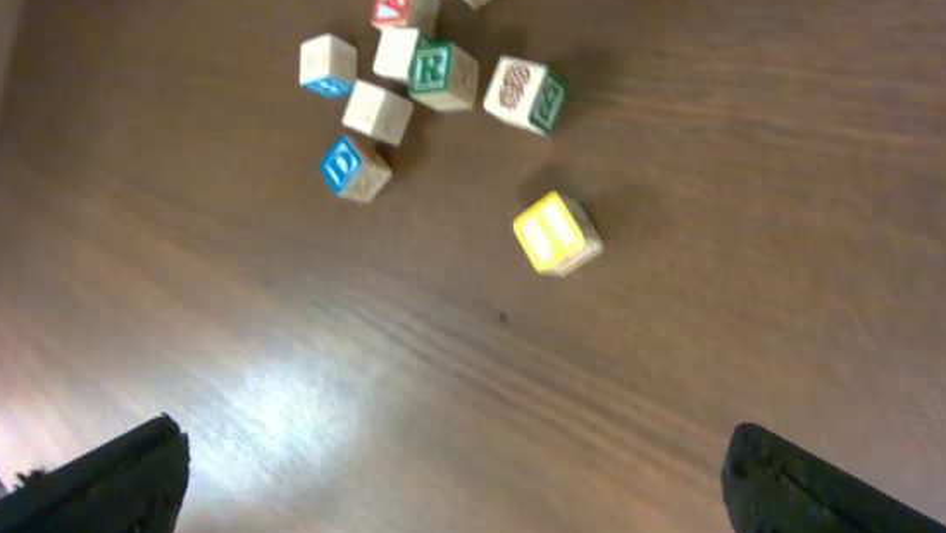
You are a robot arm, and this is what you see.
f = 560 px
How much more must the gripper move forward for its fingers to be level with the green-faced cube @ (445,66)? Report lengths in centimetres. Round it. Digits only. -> 28
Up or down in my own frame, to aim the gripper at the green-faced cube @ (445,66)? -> up
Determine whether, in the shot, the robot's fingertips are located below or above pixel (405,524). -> above
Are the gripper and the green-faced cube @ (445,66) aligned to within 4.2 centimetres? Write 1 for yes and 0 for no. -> 1
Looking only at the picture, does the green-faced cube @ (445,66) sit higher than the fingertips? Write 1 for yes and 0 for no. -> 1
